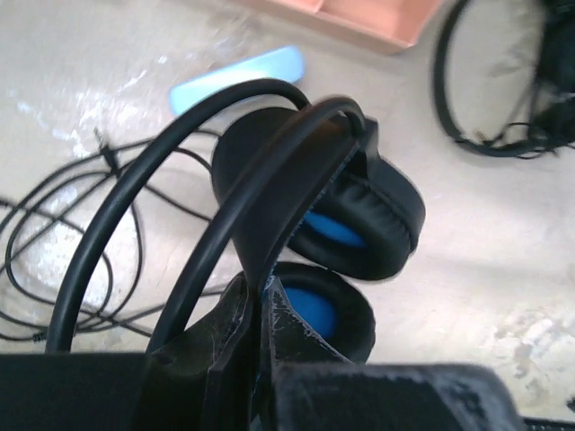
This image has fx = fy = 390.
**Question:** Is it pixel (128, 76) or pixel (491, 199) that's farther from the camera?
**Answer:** Pixel (491, 199)

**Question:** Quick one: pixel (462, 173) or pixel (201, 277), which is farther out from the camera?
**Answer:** Pixel (462, 173)

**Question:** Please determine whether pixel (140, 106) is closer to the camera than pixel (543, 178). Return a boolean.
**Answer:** True

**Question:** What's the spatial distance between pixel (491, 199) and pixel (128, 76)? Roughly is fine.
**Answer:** 15 in

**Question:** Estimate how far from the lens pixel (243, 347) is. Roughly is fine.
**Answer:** 3 in

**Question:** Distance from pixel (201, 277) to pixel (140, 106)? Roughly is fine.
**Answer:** 10 in

